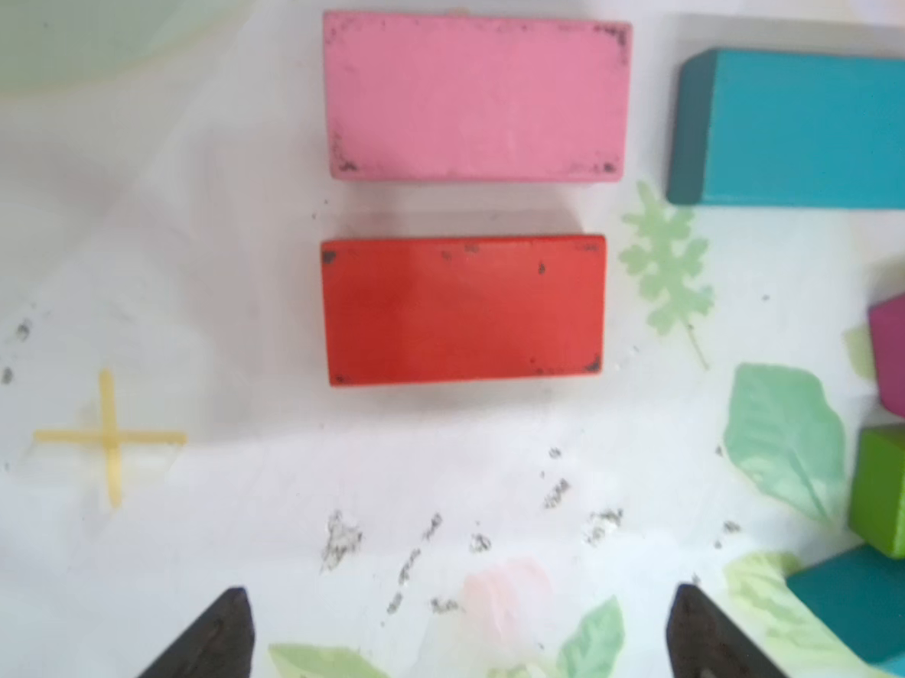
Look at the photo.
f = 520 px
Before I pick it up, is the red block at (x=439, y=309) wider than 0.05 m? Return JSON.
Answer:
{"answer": false}
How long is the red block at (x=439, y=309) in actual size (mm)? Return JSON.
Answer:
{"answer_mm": 60}
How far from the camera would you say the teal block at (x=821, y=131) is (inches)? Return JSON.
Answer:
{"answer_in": 4.2}
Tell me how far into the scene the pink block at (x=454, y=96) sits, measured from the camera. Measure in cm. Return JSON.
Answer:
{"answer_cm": 10.2}
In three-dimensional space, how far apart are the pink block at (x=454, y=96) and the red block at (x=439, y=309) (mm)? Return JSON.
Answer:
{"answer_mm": 40}
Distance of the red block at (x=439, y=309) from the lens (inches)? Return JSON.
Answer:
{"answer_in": 4.3}
